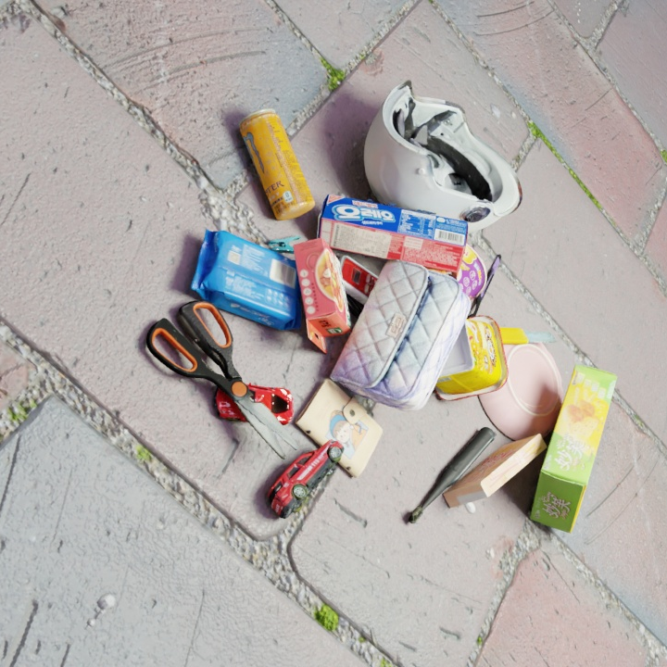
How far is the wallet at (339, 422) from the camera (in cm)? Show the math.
Opposite edges: (311, 398), (372, 454)
Physical span ≈ 11.0 cm
Span in pixels = sqrt((372 - 311)^2 + (454 - 398)^2) = 83 px
Focal length ≈ 850 px
Depth = focal length * physical span / span in pixels = 850 * 11.0 / 83 = 112.7 cm
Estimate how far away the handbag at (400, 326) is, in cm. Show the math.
Opposite edges: (436, 271), (374, 401)
Physical span ≈ 19.3 cm
Span in pixels = sqrt((436 - 374)^2 + (401 - 271)^2) = 144 px
Depth = focal length * physical span / span in pixels = 850 * 19.3 / 144 = 113.9 cm
